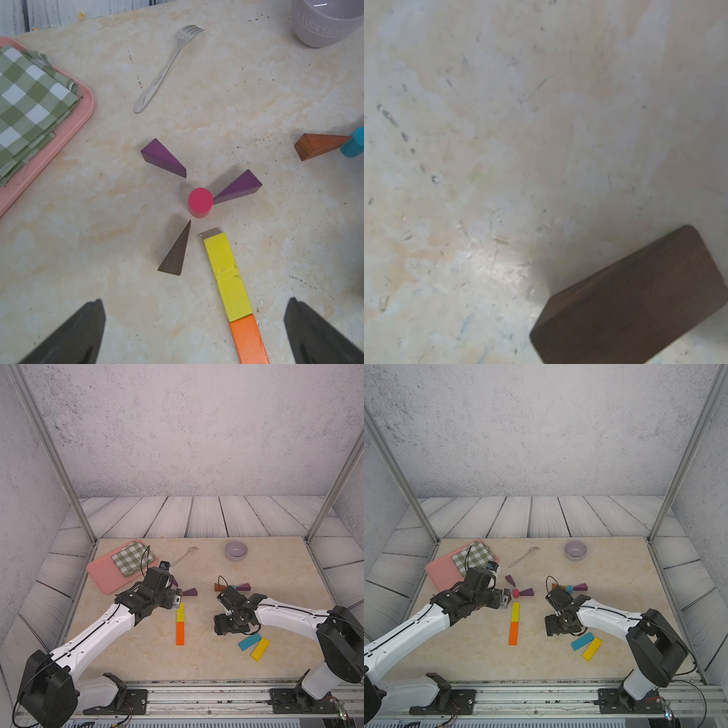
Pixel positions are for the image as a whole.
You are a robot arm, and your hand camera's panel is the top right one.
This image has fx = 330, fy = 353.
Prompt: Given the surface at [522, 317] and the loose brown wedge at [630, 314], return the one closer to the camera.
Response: the loose brown wedge at [630, 314]

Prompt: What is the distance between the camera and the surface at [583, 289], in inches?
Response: 4.0 inches

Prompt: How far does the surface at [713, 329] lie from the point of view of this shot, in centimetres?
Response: 10.6 centimetres

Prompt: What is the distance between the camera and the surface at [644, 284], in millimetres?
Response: 94 millimetres

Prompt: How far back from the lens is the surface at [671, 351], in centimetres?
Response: 11.1 centimetres

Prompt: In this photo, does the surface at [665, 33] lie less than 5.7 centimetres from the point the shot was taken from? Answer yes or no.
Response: no

